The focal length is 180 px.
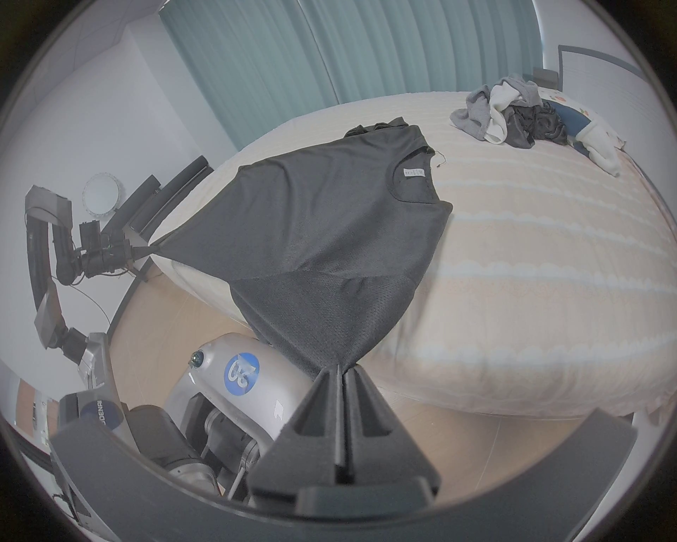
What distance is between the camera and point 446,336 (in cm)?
12.7

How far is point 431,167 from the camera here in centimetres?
25.6

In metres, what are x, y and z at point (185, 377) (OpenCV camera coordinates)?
(-0.411, 0.290, 0.358)

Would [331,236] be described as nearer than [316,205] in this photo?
Yes

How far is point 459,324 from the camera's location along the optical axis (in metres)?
0.126

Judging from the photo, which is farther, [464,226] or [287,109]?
[287,109]

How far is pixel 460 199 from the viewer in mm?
200

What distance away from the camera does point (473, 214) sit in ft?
0.590

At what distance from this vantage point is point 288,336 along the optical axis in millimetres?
125

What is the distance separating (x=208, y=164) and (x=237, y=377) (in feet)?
8.814

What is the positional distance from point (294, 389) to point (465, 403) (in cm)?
27.8

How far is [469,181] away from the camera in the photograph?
0.700ft

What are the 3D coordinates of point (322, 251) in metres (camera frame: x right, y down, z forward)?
(-0.017, -0.021, 0.196)

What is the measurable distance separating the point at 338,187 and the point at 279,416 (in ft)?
1.313

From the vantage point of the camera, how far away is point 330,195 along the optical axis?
0.859ft

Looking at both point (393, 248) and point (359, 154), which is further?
point (359, 154)

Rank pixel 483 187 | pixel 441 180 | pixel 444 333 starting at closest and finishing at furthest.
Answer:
pixel 444 333 → pixel 483 187 → pixel 441 180

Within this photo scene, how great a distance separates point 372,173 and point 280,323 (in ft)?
0.833

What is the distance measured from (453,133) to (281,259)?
463 mm

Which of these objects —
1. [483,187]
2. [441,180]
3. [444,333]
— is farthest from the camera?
[441,180]

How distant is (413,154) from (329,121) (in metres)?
0.644

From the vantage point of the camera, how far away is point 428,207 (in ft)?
0.621

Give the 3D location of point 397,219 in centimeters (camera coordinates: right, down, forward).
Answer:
(6.8, -5.8, 19.8)
